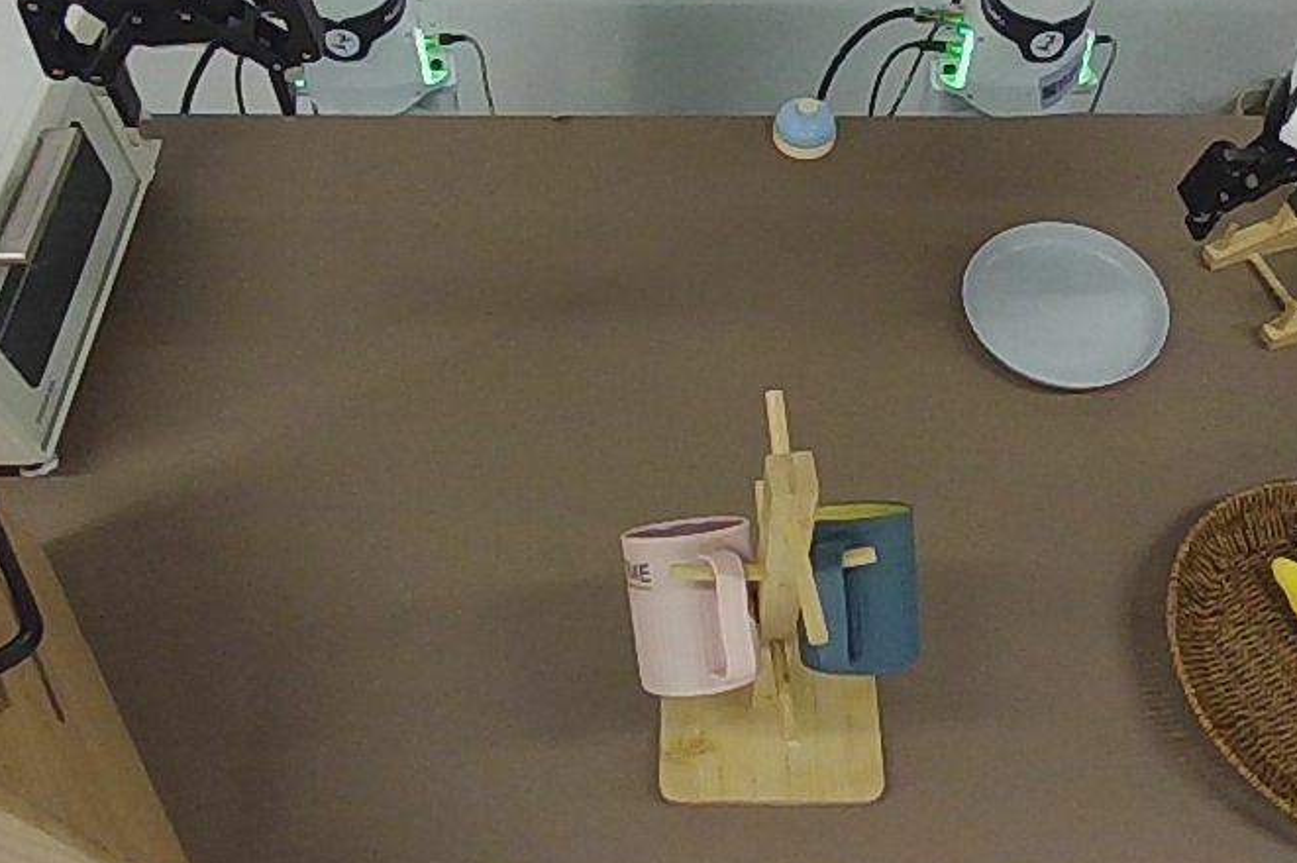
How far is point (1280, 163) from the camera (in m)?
0.857
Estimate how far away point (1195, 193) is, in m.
0.897
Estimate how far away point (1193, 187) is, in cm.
89.2
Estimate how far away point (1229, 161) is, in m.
0.851
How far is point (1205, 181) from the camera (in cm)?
87.2
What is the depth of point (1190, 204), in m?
0.893
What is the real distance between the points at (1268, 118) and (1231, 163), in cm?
4.0
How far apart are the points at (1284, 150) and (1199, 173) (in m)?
0.060
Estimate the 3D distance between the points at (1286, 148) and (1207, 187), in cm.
5.8
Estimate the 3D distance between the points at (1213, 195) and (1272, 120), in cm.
6.4
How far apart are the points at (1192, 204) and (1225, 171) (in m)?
0.047
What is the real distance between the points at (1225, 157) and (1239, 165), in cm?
1.1
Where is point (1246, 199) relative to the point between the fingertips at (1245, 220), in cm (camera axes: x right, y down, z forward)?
-3.0, -0.9, -7.1
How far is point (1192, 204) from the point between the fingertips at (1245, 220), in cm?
8.9
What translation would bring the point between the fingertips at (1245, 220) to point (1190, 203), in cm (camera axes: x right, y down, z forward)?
-6.7, -0.7, -6.0
